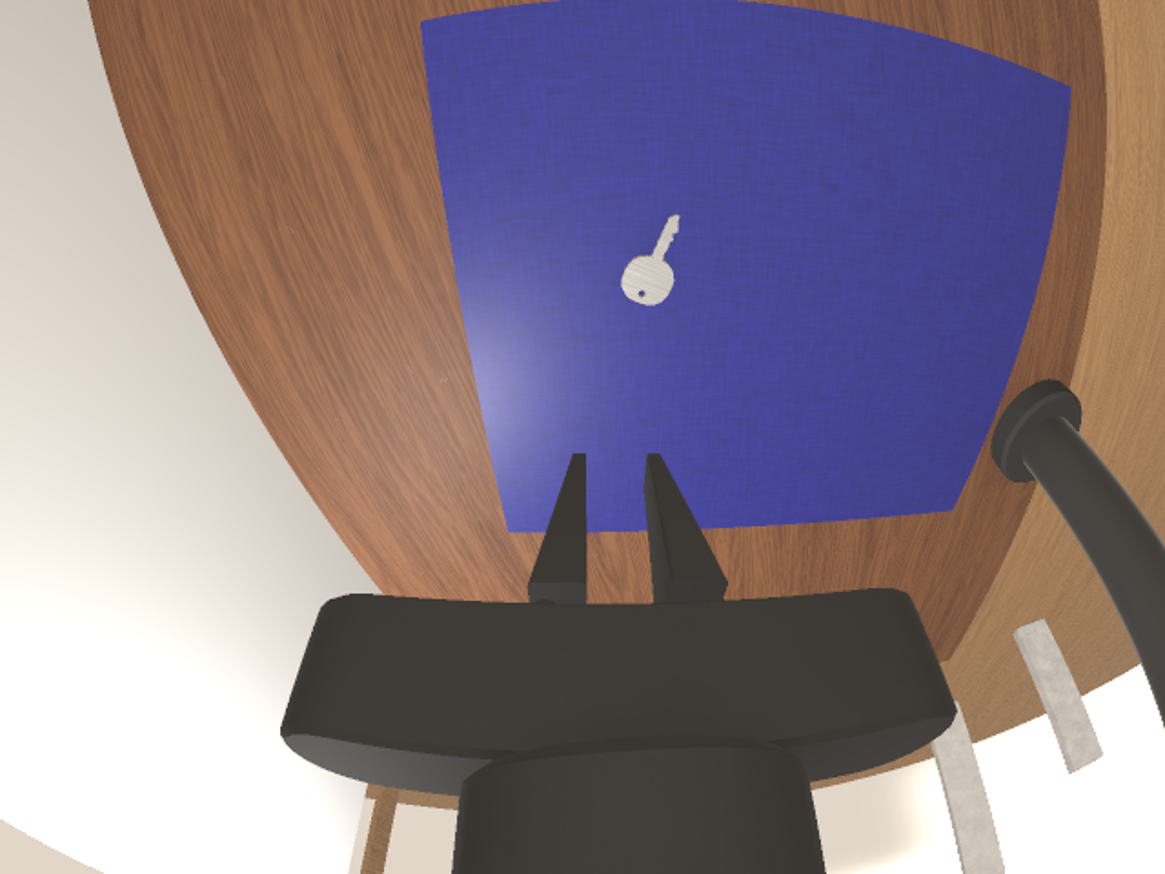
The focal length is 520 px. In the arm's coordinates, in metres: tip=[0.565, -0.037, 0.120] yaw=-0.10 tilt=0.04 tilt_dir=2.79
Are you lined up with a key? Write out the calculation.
Key: pixel (650, 270)
Where the gripper would land: (611, 286)
Gap right in the image ≈ 0.021 m
Gap up in the image ≈ 0.011 m
Image right, in the arm's axes = (cos(yaw), sin(yaw)) = (cos(-0.10), sin(-0.10)) = (0.995, -0.100)
Image up, in the arm's axes = (-sin(yaw), cos(yaw)) = (0.100, 0.995)
Move = gap right × image right + gap up × image up = 0.021 × (0.995, -0.100) + 0.011 × (0.100, 0.995) = (0.022, 0.009) m
Goal = tip + move = (0.565, -0.037) + (0.022, 0.009) = (0.587, -0.028) m
Length of the move = √(0.022² + 0.009²) = 0.024 m
Lined up (within 0.02 m)? 0.024 ≥ 0.02, so no
